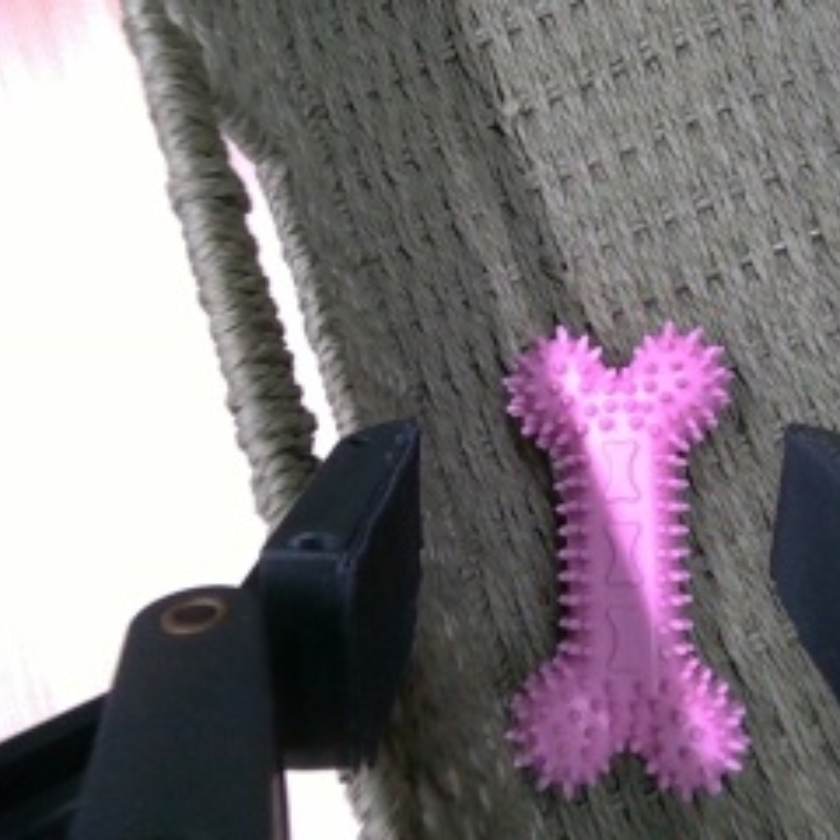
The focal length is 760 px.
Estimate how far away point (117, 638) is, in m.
0.24
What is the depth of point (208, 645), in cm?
6.3
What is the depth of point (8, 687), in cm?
24.1
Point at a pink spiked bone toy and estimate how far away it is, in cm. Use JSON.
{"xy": [624, 561], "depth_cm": 18.8}
